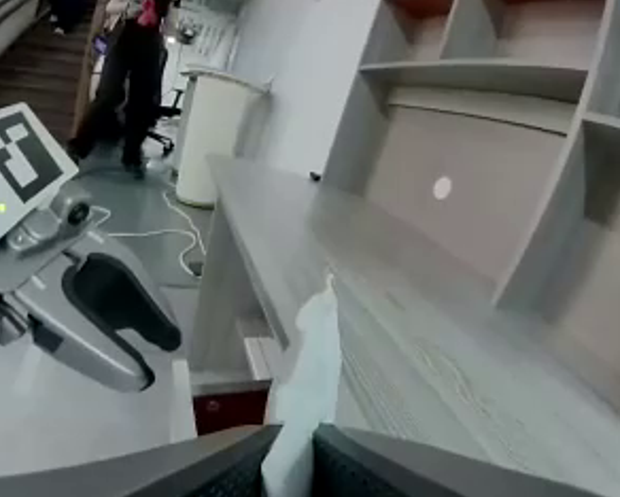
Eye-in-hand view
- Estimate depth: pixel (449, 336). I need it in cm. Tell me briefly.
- Relative to the camera, pixel (449, 336) sits at a depth of 26.8 centimeters.
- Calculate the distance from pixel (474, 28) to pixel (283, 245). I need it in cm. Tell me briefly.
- Pixel (474, 28) and pixel (283, 245) are 58.4 centimeters apart.
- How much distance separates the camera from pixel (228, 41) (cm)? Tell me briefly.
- The distance between the lens and pixel (228, 41) is 392.0 centimeters.
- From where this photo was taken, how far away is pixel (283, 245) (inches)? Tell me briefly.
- From the lens, pixel (283, 245) is about 13.8 inches away.
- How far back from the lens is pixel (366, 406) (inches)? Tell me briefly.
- Measured from the camera, pixel (366, 406) is 6.3 inches away.
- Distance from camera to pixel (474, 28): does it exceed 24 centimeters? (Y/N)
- Y
